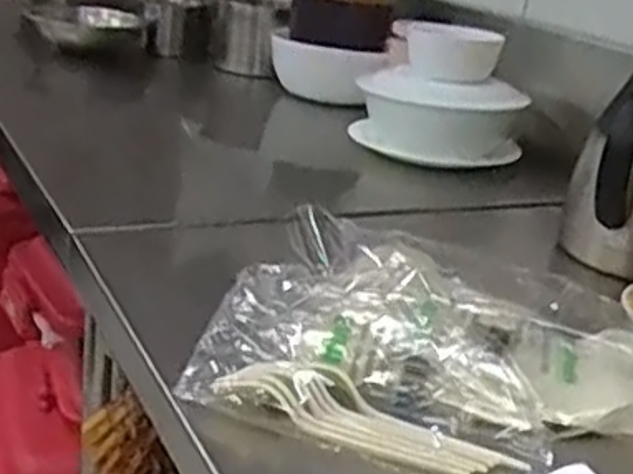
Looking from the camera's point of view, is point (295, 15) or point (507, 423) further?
point (295, 15)

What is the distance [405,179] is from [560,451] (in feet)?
1.856

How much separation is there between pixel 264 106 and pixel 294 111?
0.256ft

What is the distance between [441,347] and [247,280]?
0.410ft

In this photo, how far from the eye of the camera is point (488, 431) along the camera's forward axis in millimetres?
525

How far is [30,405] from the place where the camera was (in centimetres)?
112.9

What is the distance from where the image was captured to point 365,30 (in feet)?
3.875

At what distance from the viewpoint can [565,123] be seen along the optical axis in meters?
1.099

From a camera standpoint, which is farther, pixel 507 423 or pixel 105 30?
pixel 105 30

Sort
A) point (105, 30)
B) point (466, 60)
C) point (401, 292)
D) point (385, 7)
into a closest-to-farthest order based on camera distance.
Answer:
point (401, 292), point (466, 60), point (385, 7), point (105, 30)

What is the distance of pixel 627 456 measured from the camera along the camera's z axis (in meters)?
0.537

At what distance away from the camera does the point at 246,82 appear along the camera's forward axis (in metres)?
1.349

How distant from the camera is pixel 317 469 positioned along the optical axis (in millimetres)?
512

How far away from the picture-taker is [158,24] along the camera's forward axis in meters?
1.382

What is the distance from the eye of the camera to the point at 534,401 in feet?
1.776

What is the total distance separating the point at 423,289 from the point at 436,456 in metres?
0.161

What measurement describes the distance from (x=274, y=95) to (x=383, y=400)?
842mm

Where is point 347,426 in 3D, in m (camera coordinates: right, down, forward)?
(0.016, 0.101, 0.507)

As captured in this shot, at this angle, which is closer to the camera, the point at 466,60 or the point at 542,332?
the point at 542,332

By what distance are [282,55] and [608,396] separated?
0.786 metres

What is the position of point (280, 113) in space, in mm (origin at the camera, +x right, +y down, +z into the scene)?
(-48, -167, 1279)

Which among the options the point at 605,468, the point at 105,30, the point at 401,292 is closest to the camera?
the point at 605,468

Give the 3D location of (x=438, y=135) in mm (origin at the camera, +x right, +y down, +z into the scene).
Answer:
(130, -109, 1010)
